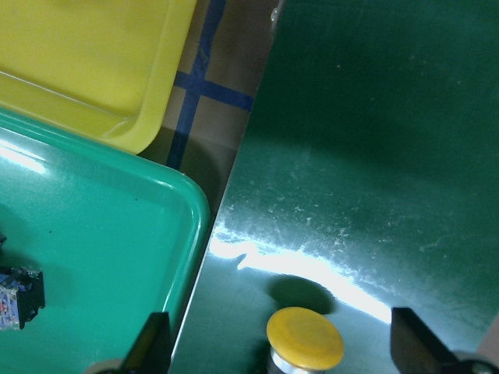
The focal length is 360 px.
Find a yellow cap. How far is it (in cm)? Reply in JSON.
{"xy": [306, 337], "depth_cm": 17.5}
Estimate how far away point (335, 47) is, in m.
0.16
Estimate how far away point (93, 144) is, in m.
0.22
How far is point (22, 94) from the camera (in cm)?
23.7
